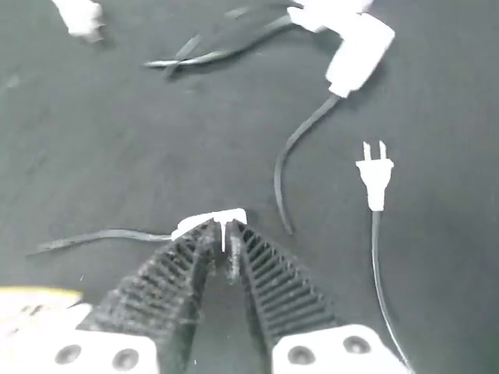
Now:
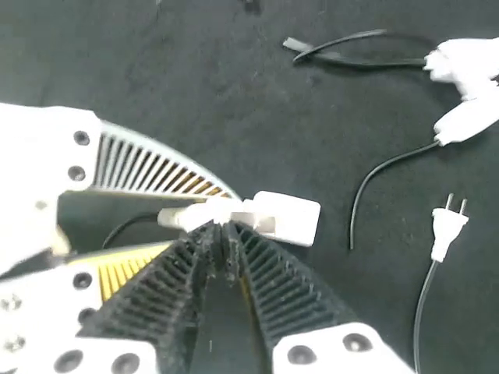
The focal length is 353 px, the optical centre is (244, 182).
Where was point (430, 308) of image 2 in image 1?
[389, 256]
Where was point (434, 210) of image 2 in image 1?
[357, 163]
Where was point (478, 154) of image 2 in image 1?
[386, 87]
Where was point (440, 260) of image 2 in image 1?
[381, 209]
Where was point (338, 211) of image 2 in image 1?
[267, 203]
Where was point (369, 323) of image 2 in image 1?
[335, 293]
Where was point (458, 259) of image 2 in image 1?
[401, 198]
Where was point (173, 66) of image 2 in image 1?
[57, 136]
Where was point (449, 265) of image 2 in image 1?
[393, 208]
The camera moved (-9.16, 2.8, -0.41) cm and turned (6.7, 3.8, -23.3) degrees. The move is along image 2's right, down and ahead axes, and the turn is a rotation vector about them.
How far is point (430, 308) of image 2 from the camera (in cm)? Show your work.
Same point in image 1: (389, 256)
Lens distortion: small
Corrected for the turn = (389, 256) rotated by (-6.7, -3.8, 23.3) degrees = (318, 346)
Shift in x = 318 - 430 = -112 px
Pixels from centre = 318 - 244 = 74 px
Depth = (focal length * move right - pixels from centre * move ahead) / shift = (353 * (-9.16) - 74 * (-0.41)) / (-112) = (-3233.48 - (-30.34)) / (-112) = -3203.14 / (-112) = 28.6 cm
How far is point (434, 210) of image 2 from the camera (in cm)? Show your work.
Same point in image 1: (357, 163)
Lens distortion: small
Corrected for the turn = (357, 163) rotated by (-6.7, -3.8, 23.3) degrees = (323, 244)
Shift in x = 323 - 434 = -111 px
Pixels from centre = 323 - 244 = 79 px
Depth = (focal length * move right - pixels from centre * move ahead) / shift = (353 * (-9.16) - 79 * (-0.41)) / (-111) = (-3233.48 - (-32.39)) / (-111) = -3201.09 / (-111) = 28.8 cm
